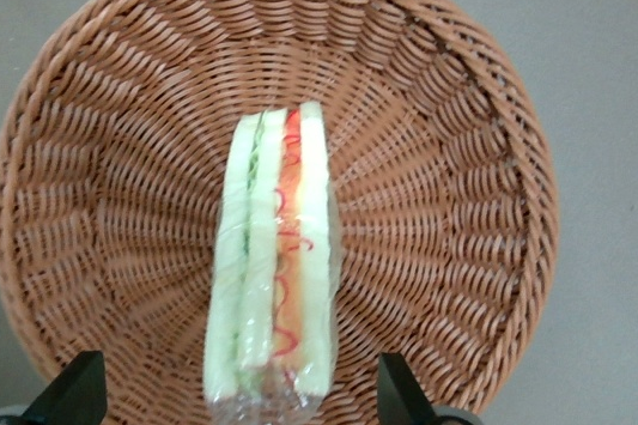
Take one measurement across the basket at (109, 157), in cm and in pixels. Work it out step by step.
Real size ≈ 29.2 cm
Opposite edges: (28, 352), (514, 71)
Apparent size = √((514 - 28)² + (352 - 71)²) = 561 px
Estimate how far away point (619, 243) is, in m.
0.284
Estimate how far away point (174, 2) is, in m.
0.232
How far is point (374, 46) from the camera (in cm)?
24.8
